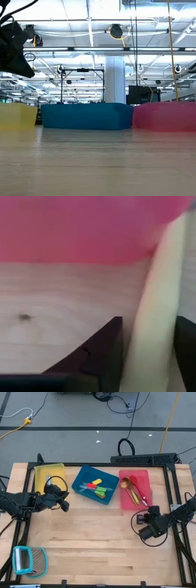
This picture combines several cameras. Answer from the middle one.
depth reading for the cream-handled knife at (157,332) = 0.089 m
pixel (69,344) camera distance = 0.101 m
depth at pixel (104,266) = 0.104 m
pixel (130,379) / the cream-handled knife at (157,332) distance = 0.020 m
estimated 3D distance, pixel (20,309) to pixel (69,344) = 0.027 m
